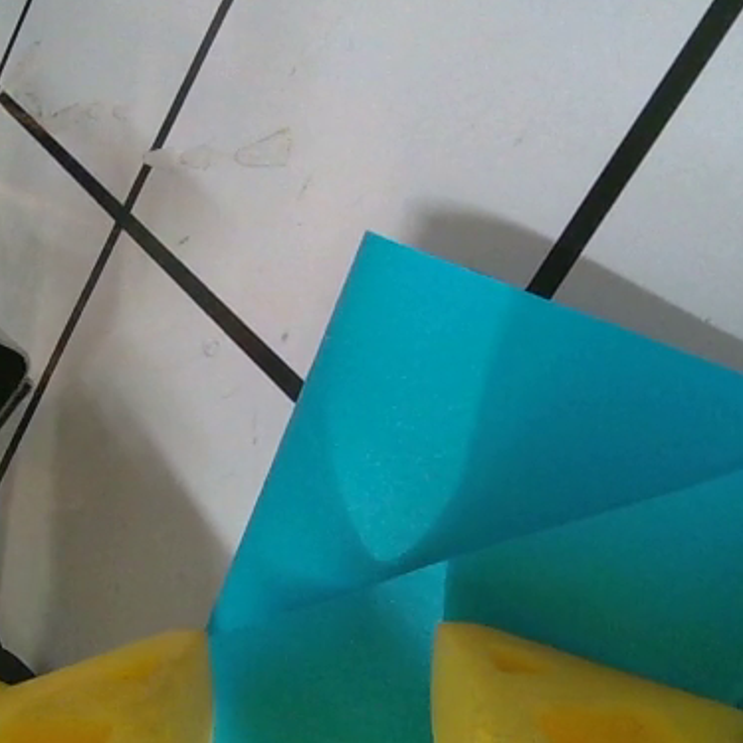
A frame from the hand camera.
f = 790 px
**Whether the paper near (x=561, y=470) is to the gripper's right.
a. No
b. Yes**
b

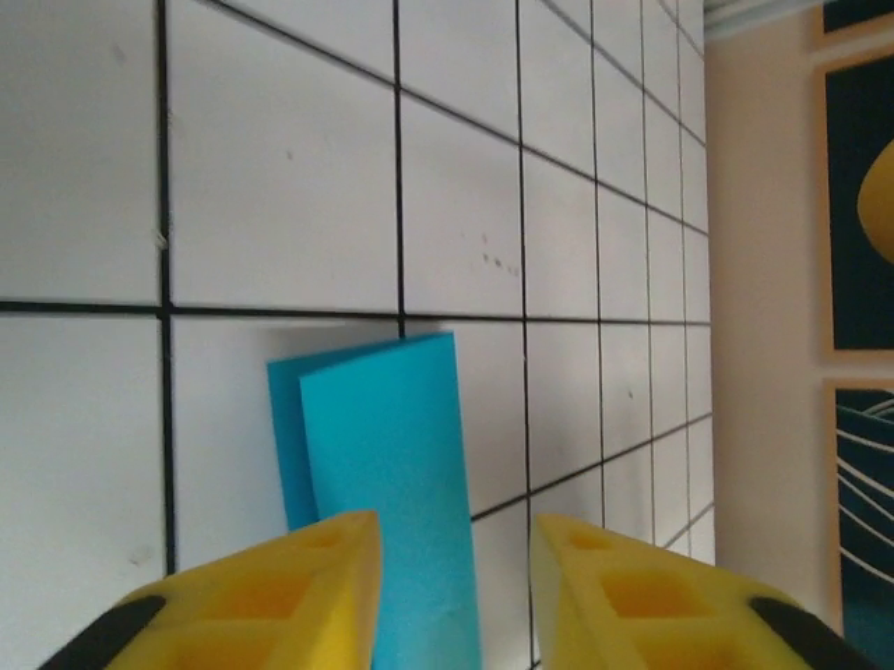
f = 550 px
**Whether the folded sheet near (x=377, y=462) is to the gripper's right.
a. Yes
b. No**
b

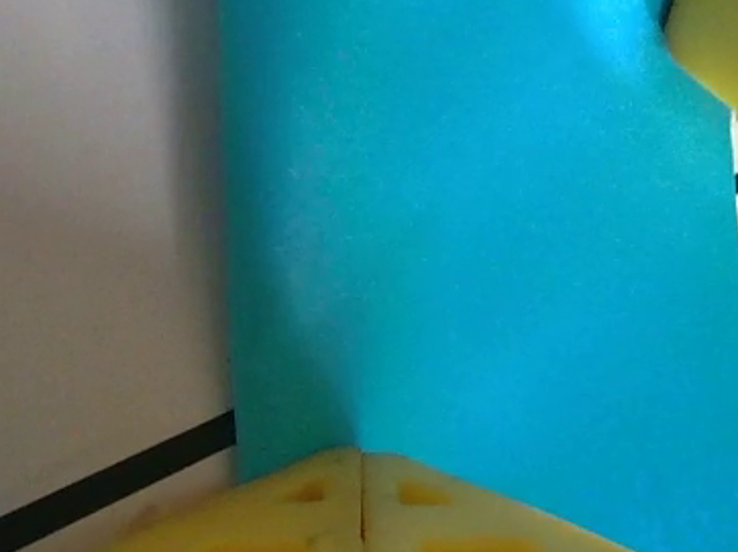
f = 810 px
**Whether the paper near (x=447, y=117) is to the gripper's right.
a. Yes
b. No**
a

